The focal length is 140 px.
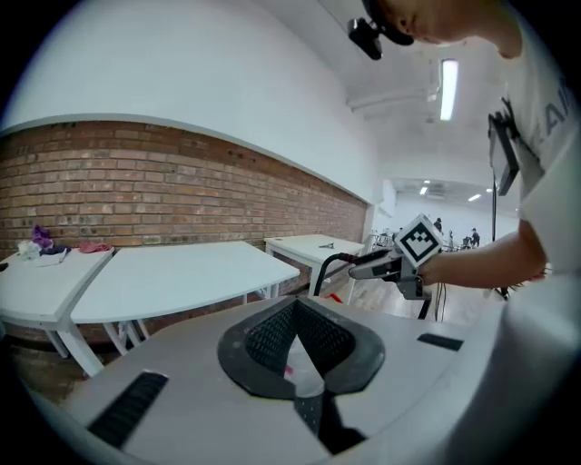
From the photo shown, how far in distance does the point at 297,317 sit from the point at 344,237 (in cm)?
240.7

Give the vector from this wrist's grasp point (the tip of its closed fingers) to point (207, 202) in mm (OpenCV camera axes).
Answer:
(-548, -237, 662)

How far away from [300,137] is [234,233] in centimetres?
95.3

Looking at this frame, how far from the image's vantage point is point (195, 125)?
515 millimetres

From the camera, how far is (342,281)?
2.050 meters

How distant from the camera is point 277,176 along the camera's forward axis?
1115 millimetres

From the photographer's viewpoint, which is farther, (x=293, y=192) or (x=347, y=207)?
(x=347, y=207)

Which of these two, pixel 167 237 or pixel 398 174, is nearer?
pixel 167 237

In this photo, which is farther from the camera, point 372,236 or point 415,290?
point 372,236

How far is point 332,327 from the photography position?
0.228ft

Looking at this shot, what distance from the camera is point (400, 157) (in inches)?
94.86

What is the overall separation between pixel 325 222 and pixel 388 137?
9.615 feet

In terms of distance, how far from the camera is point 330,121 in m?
1.298

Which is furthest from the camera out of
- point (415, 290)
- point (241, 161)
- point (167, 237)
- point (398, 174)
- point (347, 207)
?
point (398, 174)

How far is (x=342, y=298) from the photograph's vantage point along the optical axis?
158.0 centimetres

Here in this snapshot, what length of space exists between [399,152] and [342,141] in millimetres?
2100

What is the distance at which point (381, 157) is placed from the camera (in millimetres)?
2714

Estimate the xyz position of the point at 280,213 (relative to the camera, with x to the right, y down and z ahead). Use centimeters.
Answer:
(-10.9, -15.6, 121.8)

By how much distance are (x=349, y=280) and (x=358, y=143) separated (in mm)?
2055

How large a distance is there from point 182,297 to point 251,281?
9.02 inches

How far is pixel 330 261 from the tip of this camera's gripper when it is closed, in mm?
574

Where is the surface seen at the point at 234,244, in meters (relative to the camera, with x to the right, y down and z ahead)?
(-0.392, 0.091, 0.873)

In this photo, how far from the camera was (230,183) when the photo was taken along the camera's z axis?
85.4cm

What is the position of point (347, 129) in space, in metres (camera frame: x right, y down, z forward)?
(0.757, -1.428, 1.585)

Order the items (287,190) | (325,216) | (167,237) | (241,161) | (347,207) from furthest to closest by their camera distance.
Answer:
(347,207) > (325,216) > (287,190) > (241,161) > (167,237)

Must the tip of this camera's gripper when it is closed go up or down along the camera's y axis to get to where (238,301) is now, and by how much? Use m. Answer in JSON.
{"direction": "down", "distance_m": 0.538}

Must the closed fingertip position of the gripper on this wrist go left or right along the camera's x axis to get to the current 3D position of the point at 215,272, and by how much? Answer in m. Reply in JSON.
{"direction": "left", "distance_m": 0.306}
